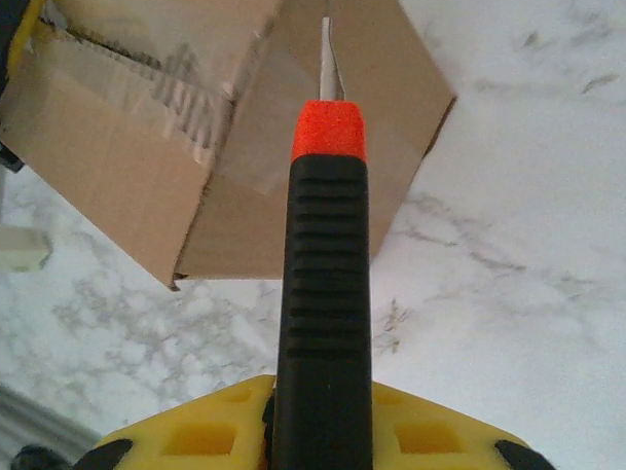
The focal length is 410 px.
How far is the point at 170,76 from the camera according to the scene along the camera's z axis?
0.146 m

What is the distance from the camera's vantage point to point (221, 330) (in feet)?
1.111

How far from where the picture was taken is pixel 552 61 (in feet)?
0.749

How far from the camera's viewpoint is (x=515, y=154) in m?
0.234

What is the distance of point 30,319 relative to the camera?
50.4 cm

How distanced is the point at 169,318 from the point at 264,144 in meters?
0.279

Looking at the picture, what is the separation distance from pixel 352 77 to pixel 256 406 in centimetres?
13.4

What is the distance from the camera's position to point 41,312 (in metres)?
0.490

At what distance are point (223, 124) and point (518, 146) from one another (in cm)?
18.1

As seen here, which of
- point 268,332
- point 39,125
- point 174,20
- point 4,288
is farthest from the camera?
point 4,288

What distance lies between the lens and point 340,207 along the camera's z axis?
6.4 cm

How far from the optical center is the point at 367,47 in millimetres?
164

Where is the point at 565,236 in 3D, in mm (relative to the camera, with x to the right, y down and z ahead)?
(137, 1, 218)

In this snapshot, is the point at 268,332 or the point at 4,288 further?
the point at 4,288

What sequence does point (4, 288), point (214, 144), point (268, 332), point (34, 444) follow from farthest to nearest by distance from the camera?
point (4, 288), point (34, 444), point (268, 332), point (214, 144)

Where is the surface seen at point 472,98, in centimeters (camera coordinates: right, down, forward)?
(9.8, -8.4, 24.9)

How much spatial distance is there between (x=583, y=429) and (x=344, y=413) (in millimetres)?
216

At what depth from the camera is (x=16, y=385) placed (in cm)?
50.9

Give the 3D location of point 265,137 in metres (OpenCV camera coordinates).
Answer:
(-0.017, -0.034, 0.142)

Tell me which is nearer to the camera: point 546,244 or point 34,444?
point 546,244

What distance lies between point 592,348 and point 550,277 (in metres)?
0.041

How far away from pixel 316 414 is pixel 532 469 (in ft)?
0.106
